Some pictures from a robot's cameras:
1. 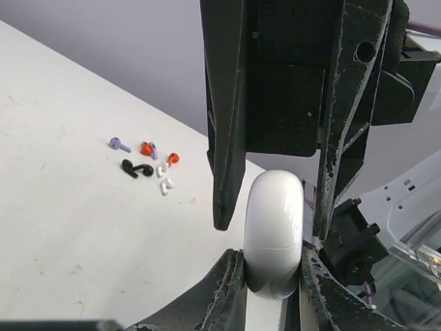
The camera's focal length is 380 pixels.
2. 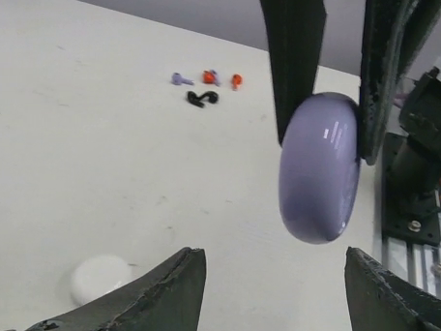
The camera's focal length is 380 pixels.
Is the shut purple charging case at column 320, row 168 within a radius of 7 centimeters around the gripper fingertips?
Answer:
Yep
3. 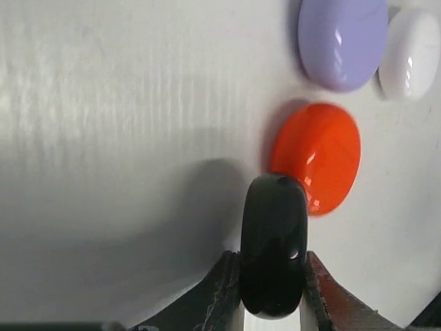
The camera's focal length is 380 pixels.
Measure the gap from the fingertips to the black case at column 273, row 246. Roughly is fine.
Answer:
4 centimeters
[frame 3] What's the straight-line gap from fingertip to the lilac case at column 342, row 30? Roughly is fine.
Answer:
9 centimeters
